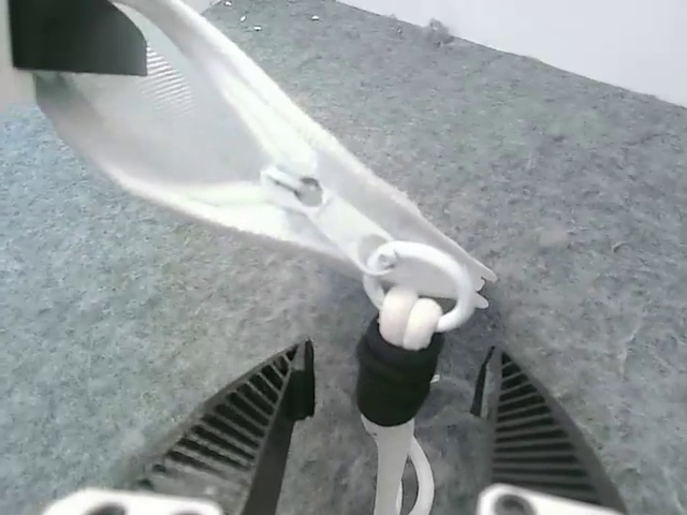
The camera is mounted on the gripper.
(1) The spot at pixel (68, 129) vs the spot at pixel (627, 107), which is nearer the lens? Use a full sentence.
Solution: The nearer to the camera, of the spot at pixel (68, 129) and the spot at pixel (627, 107), is the spot at pixel (68, 129).
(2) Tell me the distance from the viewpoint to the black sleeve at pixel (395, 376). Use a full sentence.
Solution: The z-distance from the camera to the black sleeve at pixel (395, 376) is 12.4cm.
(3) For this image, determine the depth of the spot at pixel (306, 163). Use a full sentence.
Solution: From where the picture was taken, the spot at pixel (306, 163) is about 10.8cm away.
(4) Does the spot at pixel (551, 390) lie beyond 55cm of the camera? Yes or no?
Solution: No
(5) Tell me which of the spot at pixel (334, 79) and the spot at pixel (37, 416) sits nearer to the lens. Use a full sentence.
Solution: Of the spot at pixel (37, 416) and the spot at pixel (334, 79), the one nearer the lens is the spot at pixel (37, 416).
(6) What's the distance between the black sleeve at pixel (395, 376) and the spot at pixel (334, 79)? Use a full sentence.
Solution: As the crow flies, the black sleeve at pixel (395, 376) to the spot at pixel (334, 79) is 40.7cm.
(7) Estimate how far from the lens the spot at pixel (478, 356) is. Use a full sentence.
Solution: The camera sees the spot at pixel (478, 356) at a depth of 25.0cm.
